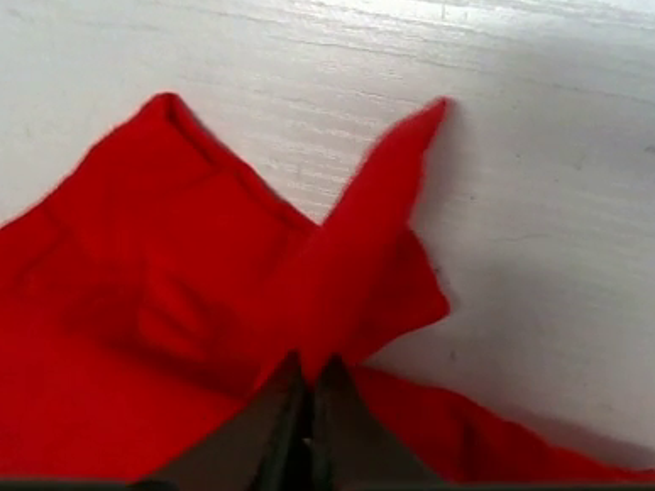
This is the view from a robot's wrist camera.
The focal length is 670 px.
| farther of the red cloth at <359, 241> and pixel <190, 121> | pixel <190, 121> |
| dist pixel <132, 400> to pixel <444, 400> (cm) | 8.2 |
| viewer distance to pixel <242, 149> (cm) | 16.9 |
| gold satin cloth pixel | Not in this picture. |
